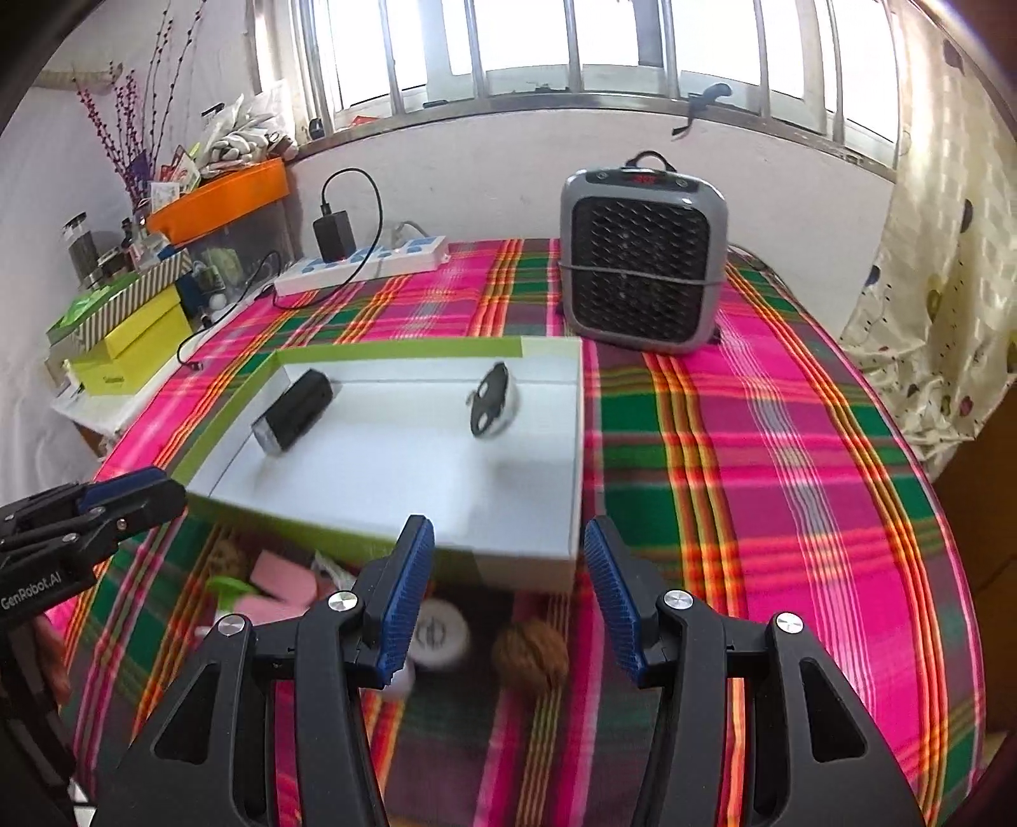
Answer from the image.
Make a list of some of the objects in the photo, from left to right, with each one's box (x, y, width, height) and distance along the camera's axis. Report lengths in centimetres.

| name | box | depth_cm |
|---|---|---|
| orange tray | [147, 158, 142, 88] | 39.9 |
| green and white box | [173, 337, 411, 256] | 23.2 |
| pink eraser | [233, 595, 74, 31] | 13.2 |
| pink eraser | [250, 551, 68, 56] | 14.7 |
| black and white object | [251, 369, 83, 87] | 23.0 |
| white power strip | [275, 236, 174, 60] | 43.3 |
| black power adapter | [313, 204, 44, 59] | 43.6 |
| white round cap | [407, 599, 63, 71] | 13.0 |
| black and white object | [468, 362, 51, 76] | 20.9 |
| gray portable heater | [559, 165, 169, 189] | 23.1 |

